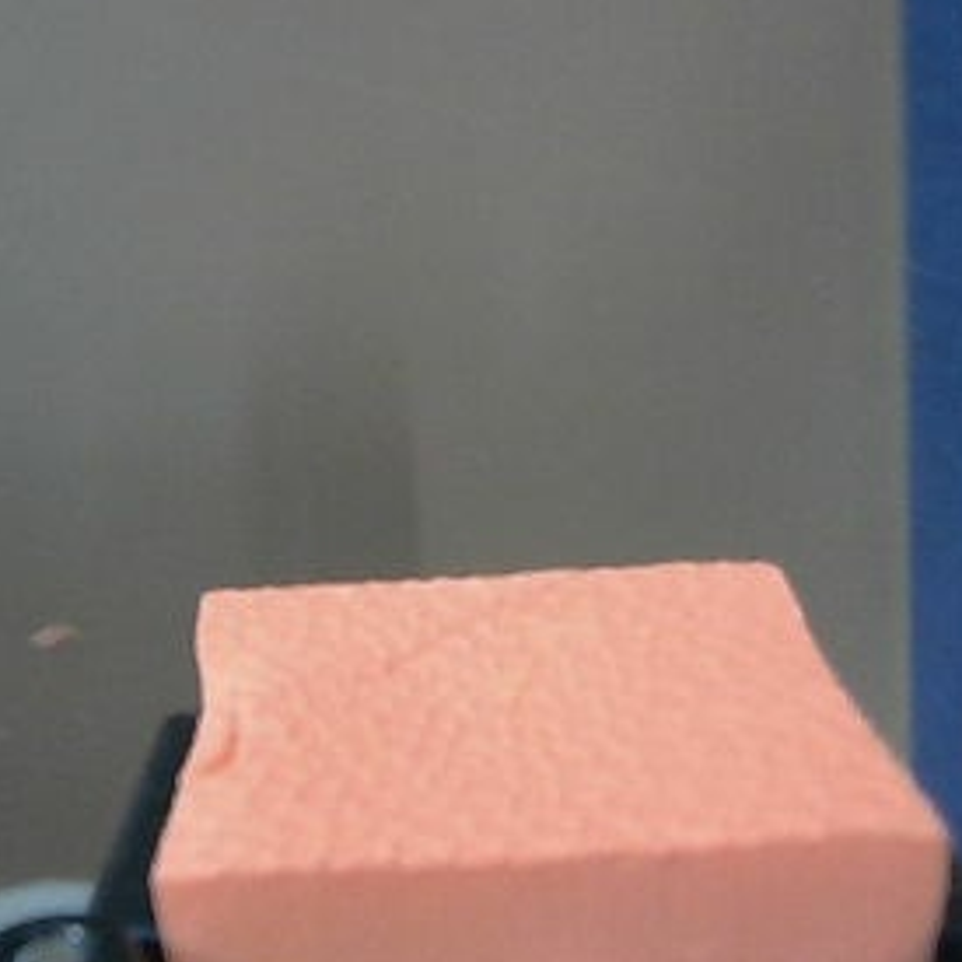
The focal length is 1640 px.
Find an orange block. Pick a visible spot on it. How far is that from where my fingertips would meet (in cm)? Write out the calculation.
Where the fingertips would meet: pixel (510, 808), depth ≈ 15.9 cm
Orange block: pixel (554, 879), depth ≈ 11.0 cm
Ahead = object depth - fingertip depth = 11.0 - 15.9 = -4.9 cm
Right of the fingertips ≈ -0.1 cm
Down from the fingertips ≈ -0.7 cm
Total distance = √(ahead² + right² + down²) = √((-4.9)² + (-0.1)² + (-0.7)²) = 5.0 cm
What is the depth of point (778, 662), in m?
0.133
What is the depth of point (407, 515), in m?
0.186
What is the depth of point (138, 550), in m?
0.186
